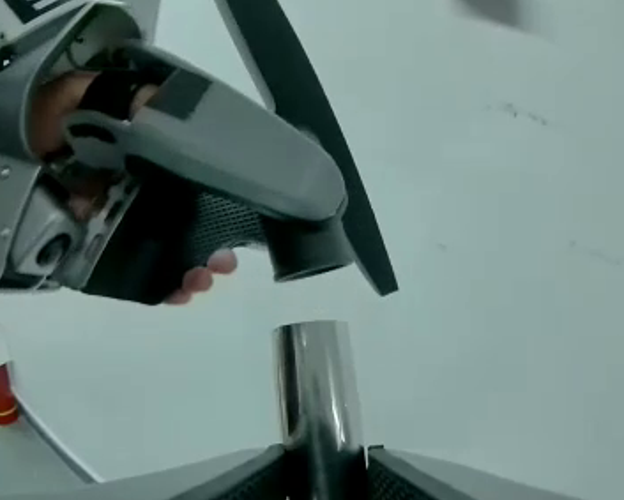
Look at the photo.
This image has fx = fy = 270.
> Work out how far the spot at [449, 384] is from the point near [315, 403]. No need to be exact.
27 centimetres
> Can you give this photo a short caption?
Handheld grey device near a shiny tube
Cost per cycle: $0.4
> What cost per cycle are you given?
$0.4 per cycle
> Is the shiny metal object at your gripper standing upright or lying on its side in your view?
It appears upright in your view.
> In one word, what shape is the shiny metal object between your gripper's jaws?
Cylindrical
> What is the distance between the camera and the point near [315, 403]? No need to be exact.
9 centimetres
